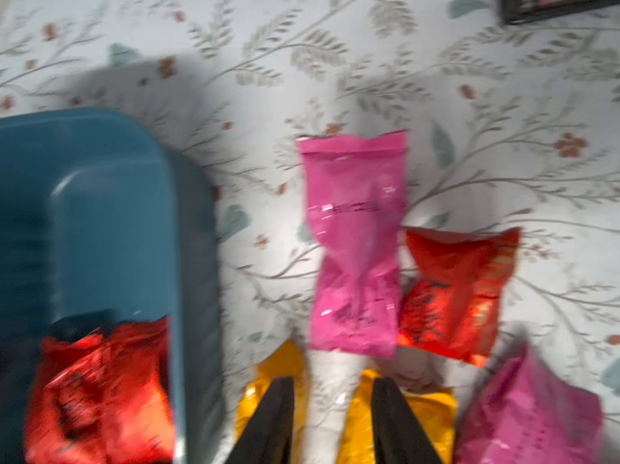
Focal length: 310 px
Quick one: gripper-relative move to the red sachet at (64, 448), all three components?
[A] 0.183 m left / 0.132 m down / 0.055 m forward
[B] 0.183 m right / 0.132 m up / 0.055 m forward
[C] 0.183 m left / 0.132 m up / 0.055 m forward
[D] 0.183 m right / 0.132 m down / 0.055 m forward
A
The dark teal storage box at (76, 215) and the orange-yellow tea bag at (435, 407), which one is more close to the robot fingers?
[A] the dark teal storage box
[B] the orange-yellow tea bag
B
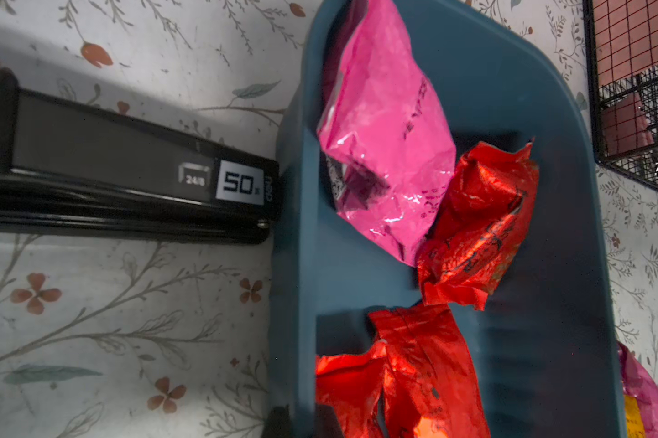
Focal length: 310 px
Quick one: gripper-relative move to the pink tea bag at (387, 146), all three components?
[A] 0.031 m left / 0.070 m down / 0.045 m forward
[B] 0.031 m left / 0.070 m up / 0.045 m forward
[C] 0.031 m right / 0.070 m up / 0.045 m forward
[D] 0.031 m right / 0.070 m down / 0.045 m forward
C
